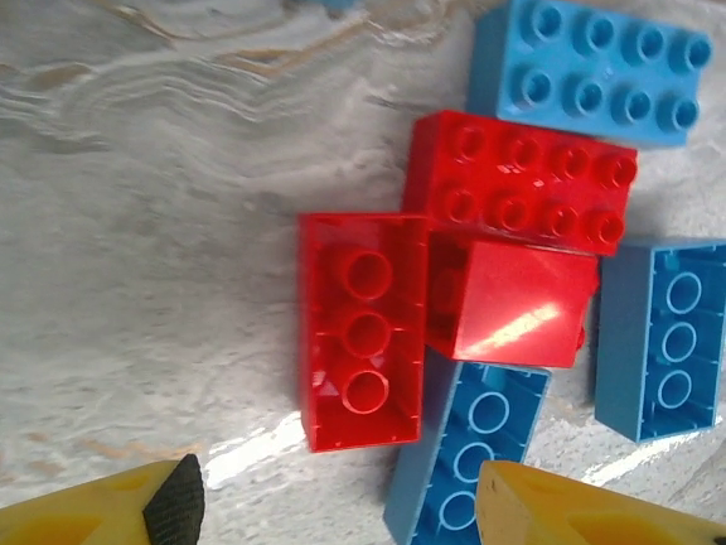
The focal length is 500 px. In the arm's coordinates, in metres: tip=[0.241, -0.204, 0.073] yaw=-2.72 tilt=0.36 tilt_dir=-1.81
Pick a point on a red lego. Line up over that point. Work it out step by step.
Red lego: at (363, 260)
Spot straight below the gripper: (296, 399)
Gap right in the image ≈ 0.018 m
Gap up in the image ≈ 0.039 m
Image right, in the arm's axes = (cos(yaw), sin(yaw)) = (cos(-2.72), sin(-2.72)) = (-0.912, -0.409)
Image up, in the arm's axes = (-sin(yaw), cos(yaw)) = (0.409, -0.912)
Move = gap right × image right + gap up × image up = 0.018 × (-0.912, -0.409) + 0.039 × (0.409, -0.912) = (0.000, -0.043) m
New position = tip + move = (0.241, -0.204) + (0.000, -0.043) = (0.241, -0.247) m
Length of the move = √(0.000² + (-0.043)²) = 0.043 m
Lined up to begin with (within 0.02 m)? 0.043 ≥ 0.02, so no
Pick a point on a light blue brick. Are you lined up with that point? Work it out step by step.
Light blue brick: at (663, 285)
Spot straight below the gripper: (296, 399)
Gap right in the image ≈ 0.114 m
Gap up in the image ≈ 0.030 m
Image right, in the arm's axes = (cos(yaw), sin(yaw)) = (cos(-2.72), sin(-2.72)) = (-0.912, -0.409)
Image up, in the arm's axes = (-sin(yaw), cos(yaw)) = (0.409, -0.912)
Move = gap right × image right + gap up × image up = 0.114 × (-0.912, -0.409) + 0.030 × (0.409, -0.912) = (-0.092, -0.074) m
New position = tip + move = (0.241, -0.204) + (-0.092, -0.074) = (0.149, -0.278) m
Length of the move = √((-0.092)² + (-0.074)²) = 0.118 m
Lined up (within 0.02 m)? 0.118 ≥ 0.02, so no
